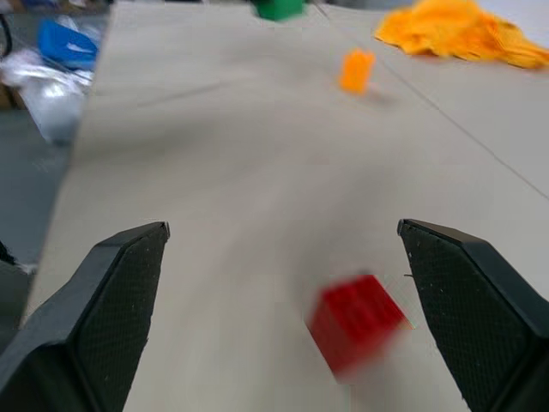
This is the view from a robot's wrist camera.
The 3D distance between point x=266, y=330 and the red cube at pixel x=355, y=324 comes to 5.2 centimetres.
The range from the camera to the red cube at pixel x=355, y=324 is 15.4 centimetres.
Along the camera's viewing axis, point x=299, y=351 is 17.6 centimetres out.
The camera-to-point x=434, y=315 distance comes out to 8.3 centimetres.
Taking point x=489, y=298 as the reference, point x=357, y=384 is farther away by 9.9 centimetres.
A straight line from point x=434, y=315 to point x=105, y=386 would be 7.5 centimetres long.
